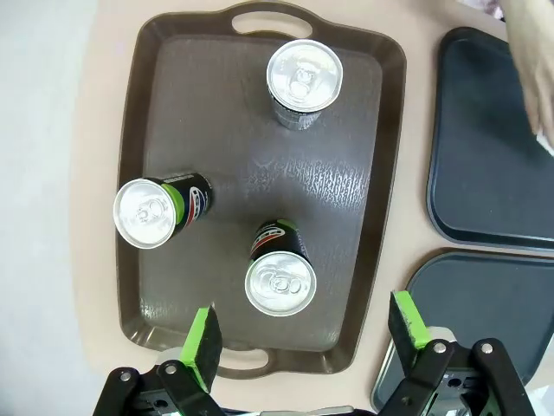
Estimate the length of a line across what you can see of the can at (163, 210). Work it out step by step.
True size: about 4.5 cm
Opposite edges: (160, 178), (166, 240)
Apparent size = sqrt((166 - 160)^2 + (240 - 178)^2) = 62 px
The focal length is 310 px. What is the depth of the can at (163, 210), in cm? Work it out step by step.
Distance from the camera = focal length * true size / apparent size = 310 * 4.5 / 62 = 22.5 cm
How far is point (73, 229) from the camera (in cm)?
33.6
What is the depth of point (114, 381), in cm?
8.2
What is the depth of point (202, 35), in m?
0.288
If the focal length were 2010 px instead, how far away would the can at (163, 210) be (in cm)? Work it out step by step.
Distance from the camera = focal length * true size / apparent size = 2010 * 4.5 / 62 = 145.9 cm
